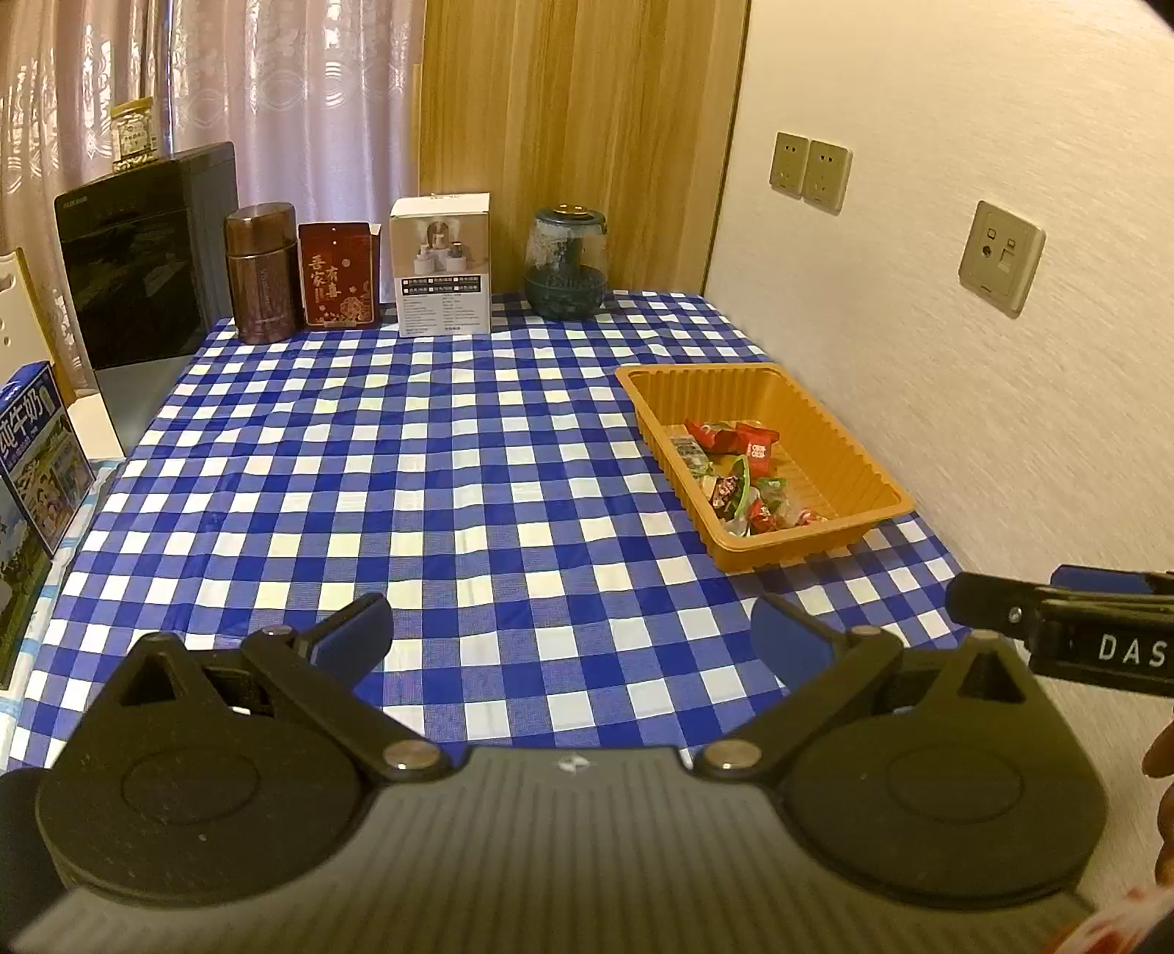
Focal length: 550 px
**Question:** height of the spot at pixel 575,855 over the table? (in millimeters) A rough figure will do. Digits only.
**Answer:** 278

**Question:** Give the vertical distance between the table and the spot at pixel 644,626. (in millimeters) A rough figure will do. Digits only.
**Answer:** 0

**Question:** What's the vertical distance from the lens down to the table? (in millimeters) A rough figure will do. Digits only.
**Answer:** 336

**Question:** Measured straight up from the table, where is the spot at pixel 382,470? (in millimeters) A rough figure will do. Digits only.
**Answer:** 0

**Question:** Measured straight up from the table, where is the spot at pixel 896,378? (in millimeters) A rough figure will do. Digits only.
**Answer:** 108

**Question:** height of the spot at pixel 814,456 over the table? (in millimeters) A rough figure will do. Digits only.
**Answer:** 24

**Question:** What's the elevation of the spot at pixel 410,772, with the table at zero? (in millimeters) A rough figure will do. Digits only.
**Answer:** 271

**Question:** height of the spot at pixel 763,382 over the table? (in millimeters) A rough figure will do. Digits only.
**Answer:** 46

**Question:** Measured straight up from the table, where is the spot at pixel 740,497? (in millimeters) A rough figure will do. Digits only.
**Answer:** 32

